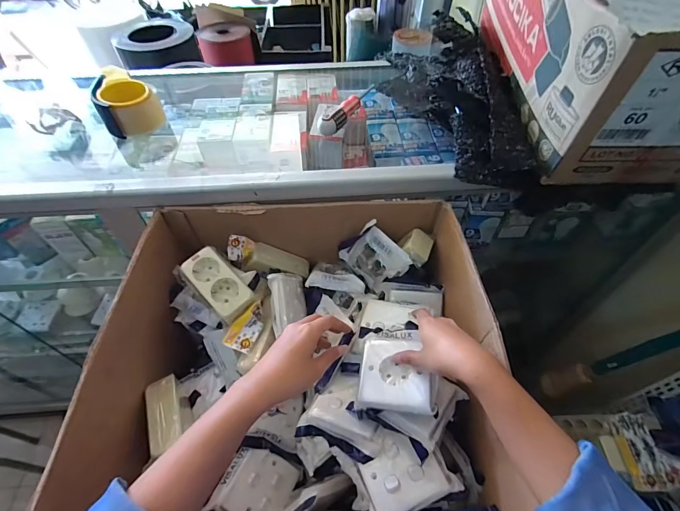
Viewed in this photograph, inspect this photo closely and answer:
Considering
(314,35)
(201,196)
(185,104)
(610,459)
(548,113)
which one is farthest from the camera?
(314,35)

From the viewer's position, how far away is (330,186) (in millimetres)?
564

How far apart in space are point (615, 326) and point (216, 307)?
0.957m

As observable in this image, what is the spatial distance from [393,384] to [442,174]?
31.2 cm

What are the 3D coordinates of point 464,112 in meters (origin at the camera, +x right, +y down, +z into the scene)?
(0.193, -0.222, 0.544)

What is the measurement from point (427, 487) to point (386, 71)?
0.749 m

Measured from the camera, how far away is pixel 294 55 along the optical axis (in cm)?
193.9

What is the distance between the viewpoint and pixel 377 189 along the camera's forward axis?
0.570 m

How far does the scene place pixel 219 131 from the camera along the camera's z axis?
628 mm

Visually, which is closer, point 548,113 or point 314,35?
point 548,113

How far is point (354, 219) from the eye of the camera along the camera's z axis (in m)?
0.590

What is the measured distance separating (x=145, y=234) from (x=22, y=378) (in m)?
1.324

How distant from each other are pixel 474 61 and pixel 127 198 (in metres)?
0.604

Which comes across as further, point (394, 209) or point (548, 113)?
point (394, 209)

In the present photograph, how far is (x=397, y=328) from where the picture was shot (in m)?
0.488

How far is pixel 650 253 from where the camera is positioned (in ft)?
2.437

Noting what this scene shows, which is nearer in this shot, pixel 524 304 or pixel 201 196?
pixel 201 196

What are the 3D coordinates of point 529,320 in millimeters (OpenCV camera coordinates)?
(596, 203, 1103)

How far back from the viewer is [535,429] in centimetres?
30.0

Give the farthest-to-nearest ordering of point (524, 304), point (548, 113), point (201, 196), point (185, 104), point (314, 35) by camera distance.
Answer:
point (314, 35) > point (524, 304) > point (185, 104) > point (201, 196) > point (548, 113)

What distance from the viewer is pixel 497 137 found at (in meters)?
0.503

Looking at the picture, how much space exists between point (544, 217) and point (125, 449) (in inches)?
31.60

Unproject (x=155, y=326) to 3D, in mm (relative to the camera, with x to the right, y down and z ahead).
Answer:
(-278, 108, 530)
